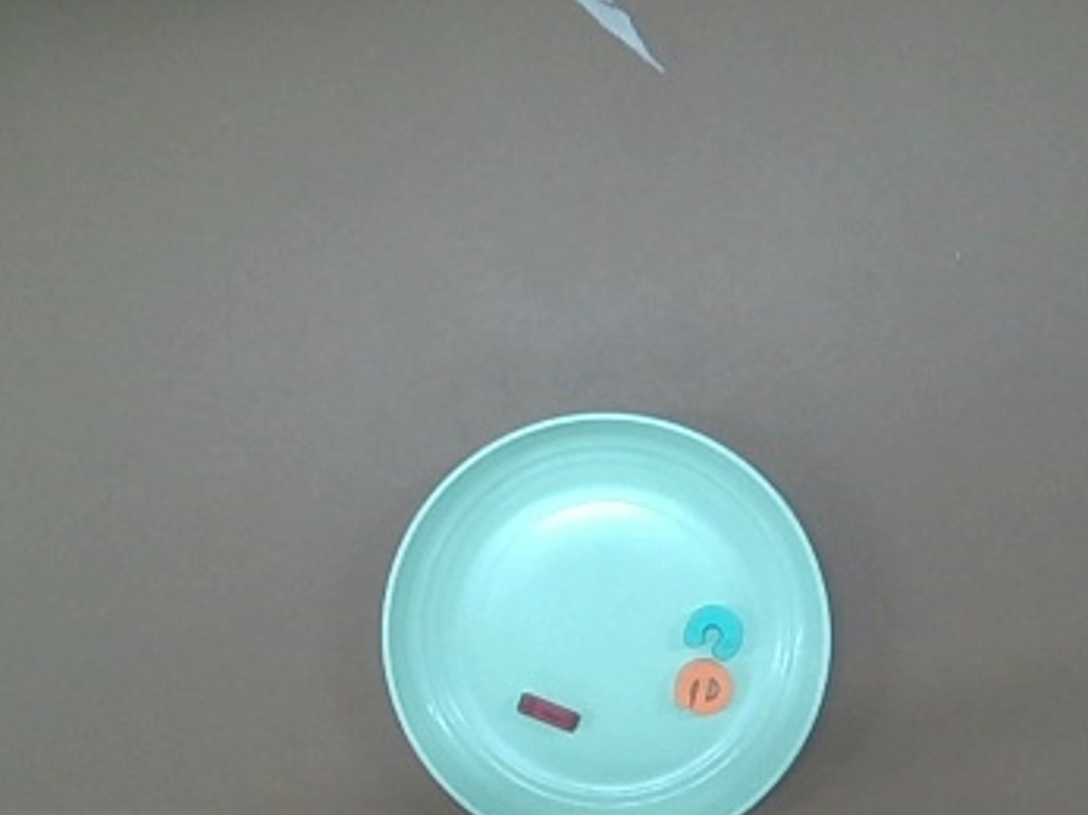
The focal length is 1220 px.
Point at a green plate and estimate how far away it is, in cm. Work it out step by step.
Location: (556, 568)
Edge pixels: (384, 636), (829, 636)
Span in pixels = 829 - 384 = 445 px
True span: about 19.7 cm
Distance = focal length * true span / span in pixels = 1220 * 19.7 / 445 = 54.0 cm
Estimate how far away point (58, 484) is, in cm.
56.7
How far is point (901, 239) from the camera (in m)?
0.54
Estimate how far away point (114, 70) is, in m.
0.55
